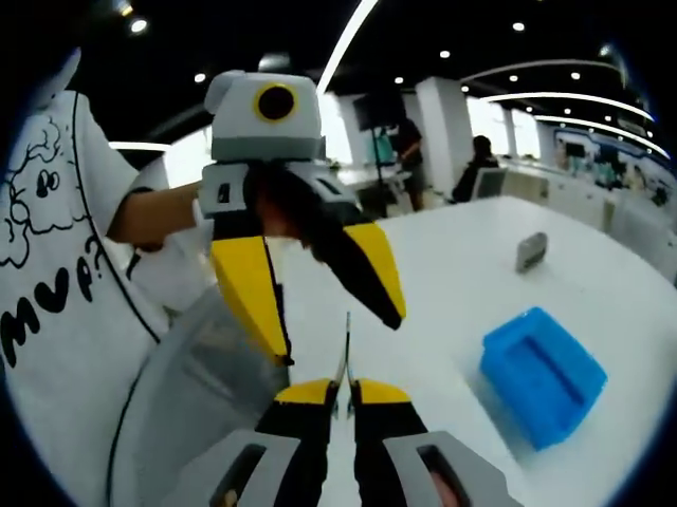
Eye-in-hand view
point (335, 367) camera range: 30 cm
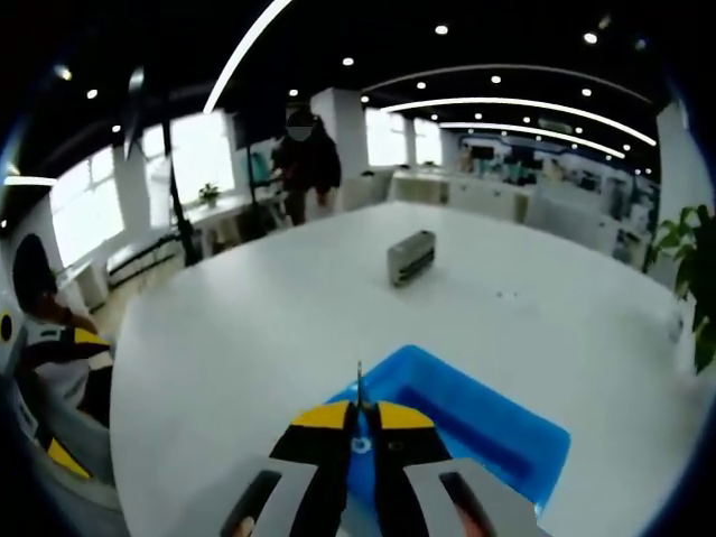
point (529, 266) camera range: 43 cm
